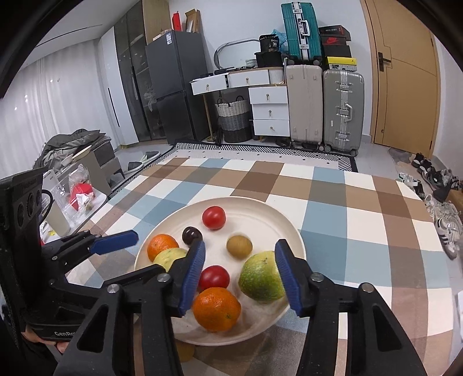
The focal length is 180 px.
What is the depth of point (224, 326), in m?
0.133
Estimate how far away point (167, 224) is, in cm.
26.1
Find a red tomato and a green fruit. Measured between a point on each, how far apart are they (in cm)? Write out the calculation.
Red tomato: at (214, 217), depth ≈ 25.2 cm
Green fruit: at (259, 281), depth ≈ 14.7 cm
Difference across the image ≈ 7.2 cm
Depth difference = 25.2 - 14.7 = 10.5 cm
Total distance = √(difference across the image² + depth difference²) = √(7.2² + 10.5²) = 12.7 cm
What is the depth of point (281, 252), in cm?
10.5
